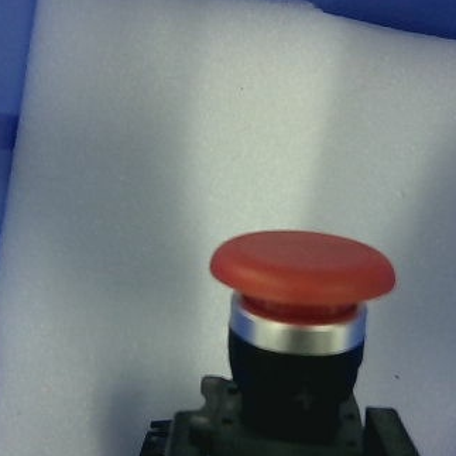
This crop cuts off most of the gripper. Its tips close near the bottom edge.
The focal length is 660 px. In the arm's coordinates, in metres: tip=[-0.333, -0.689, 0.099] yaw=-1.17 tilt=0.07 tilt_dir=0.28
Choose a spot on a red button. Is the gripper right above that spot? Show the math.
Red button: pixel (304, 273)
Where the gripper would land: (284, 448)
Error right in the picture ≈ 0.003 m
Error up in the picture ≈ 0.044 m
Picture right, in the arm's axes = (cos(yaw), sin(yaw)) = (cos(-1.17), sin(-1.17)) = (0.390, -0.921)
Picture up, in the arm's axes = (-sin(yaw), cos(yaw)) = (0.921, 0.390)
Move = error right × picture right + error up × picture up = 0.003 × (0.390, -0.921) + 0.044 × (0.921, 0.390) = (0.042, 0.014) m
Target = tip + move = (-0.333, -0.689) + (0.042, 0.014) = (-0.291, -0.675) m
Distance to move = √(0.042² + 0.014²) = 0.044 m
Lined up (within 0.02 m)? 0.044 ≥ 0.02, so no
